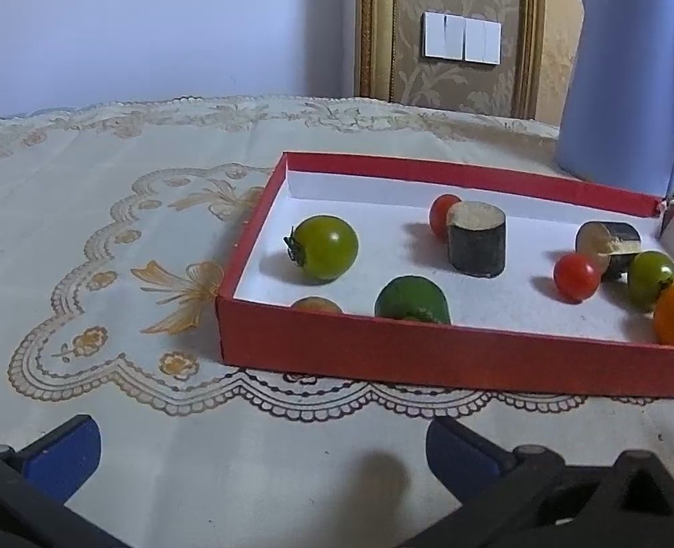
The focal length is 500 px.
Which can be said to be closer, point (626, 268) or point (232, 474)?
point (232, 474)

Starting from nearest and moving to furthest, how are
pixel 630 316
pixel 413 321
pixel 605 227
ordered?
pixel 413 321 < pixel 630 316 < pixel 605 227

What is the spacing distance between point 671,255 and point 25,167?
1.886 feet

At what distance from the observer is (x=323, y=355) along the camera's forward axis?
190 millimetres

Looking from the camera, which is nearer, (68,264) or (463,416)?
(463,416)

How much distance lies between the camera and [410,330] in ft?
0.59

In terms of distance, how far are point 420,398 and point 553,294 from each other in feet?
0.40

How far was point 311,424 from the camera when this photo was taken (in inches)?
6.89

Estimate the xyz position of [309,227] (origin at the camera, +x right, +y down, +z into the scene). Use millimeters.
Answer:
(-14, -23, 245)

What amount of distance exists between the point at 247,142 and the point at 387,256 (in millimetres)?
243

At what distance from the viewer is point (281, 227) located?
30.5 cm

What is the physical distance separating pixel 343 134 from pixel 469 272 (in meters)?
0.28

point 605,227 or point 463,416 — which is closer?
point 463,416

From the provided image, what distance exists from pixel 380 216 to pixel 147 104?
1.505 feet

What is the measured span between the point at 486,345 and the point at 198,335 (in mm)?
122

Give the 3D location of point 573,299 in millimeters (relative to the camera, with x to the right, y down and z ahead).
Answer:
(134, 13, 257)

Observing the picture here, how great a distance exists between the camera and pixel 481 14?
0.85m

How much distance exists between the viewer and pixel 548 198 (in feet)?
1.11

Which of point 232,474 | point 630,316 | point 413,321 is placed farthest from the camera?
point 630,316

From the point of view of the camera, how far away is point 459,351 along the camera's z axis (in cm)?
18.4

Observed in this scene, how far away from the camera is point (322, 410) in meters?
0.18

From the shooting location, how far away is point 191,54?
33.66 inches

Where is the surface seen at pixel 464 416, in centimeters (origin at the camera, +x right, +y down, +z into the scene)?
(5.1, 5.4, 18.3)
